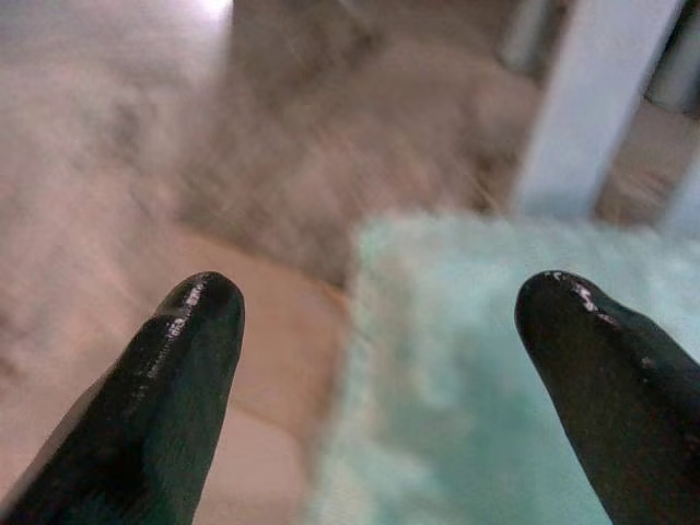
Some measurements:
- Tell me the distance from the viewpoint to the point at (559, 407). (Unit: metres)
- approximately 0.086 metres
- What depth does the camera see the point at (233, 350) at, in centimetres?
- approximately 9.5 centimetres
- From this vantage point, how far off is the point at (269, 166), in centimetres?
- approximately 85.0 centimetres
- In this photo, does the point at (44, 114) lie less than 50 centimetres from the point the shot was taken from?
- no
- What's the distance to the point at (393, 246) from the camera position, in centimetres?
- approximately 23.0 centimetres
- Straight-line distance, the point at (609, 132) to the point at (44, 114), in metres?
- approximately 1.058 metres
